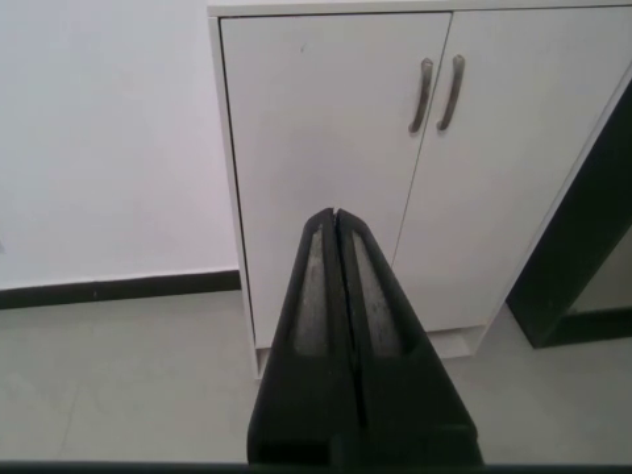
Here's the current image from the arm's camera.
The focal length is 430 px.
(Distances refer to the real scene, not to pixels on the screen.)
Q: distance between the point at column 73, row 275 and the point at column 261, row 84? approx. 31.3 inches
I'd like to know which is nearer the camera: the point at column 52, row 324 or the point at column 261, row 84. the point at column 261, row 84
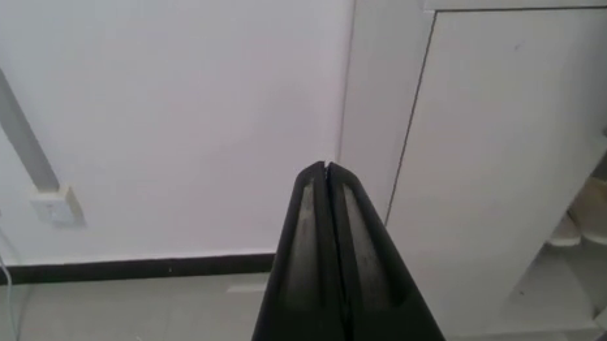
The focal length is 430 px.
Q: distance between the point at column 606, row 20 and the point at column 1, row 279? approx. 47.8 inches
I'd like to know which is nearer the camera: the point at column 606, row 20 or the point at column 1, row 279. the point at column 606, row 20
